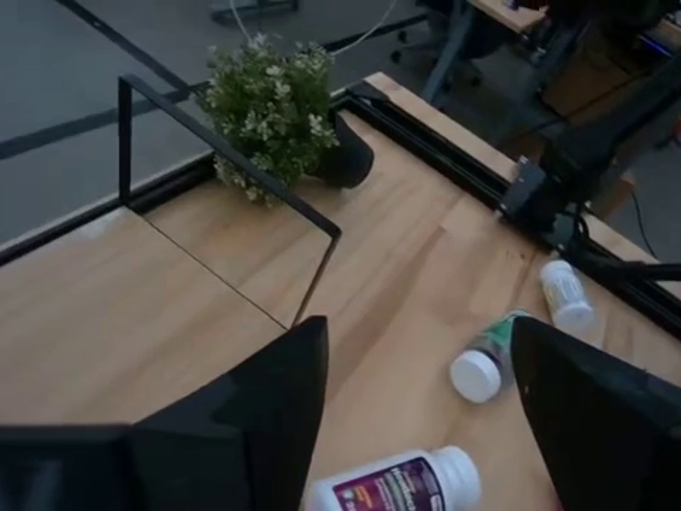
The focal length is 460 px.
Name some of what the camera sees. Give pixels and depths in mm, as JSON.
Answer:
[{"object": "green-labelled bottle", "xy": [484, 365], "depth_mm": 439}, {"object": "white bottle", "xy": [568, 295], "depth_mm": 570}, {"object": "magenta label", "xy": [392, 484], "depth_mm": 330}]

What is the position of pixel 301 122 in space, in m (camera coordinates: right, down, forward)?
(-0.042, -0.147, 0.517)

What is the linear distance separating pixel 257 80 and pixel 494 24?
2.092 metres

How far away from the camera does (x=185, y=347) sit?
372mm

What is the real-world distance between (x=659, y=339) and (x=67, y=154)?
5.841ft

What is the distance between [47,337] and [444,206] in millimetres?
520

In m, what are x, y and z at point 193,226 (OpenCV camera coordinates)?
(-0.156, -0.031, 0.511)

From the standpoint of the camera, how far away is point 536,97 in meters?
2.853

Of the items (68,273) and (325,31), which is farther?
(325,31)

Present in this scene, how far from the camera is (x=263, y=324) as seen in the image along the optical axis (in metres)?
0.406

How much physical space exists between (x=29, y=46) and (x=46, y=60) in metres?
0.094

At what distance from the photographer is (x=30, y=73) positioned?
183.9 centimetres

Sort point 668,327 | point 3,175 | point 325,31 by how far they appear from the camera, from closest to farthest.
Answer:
point 668,327 → point 3,175 → point 325,31

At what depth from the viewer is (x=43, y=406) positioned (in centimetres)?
31.6

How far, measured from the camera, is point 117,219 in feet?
1.414

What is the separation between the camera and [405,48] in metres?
3.003

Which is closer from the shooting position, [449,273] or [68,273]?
[68,273]

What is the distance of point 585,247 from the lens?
0.703 metres
